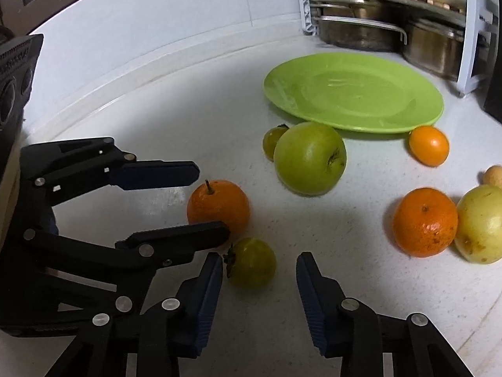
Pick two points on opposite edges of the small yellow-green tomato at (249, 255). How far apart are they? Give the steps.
Actual size ≈ 2.8 cm
Edges: (247, 237), (254, 288)
Size in pixels = sqrt((254 - 247)^2 + (288 - 237)^2) = 51 px
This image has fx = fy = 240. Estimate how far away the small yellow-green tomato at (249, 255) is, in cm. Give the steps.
Distance = focal length * actual size / size in pixels = 240 * 2.8 / 51 = 13.2 cm
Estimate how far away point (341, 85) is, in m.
0.274
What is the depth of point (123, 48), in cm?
37.2
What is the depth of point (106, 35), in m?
0.336
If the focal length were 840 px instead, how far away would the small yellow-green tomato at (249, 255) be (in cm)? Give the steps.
Distance = focal length * actual size / size in pixels = 840 * 2.8 / 51 = 46.1 cm
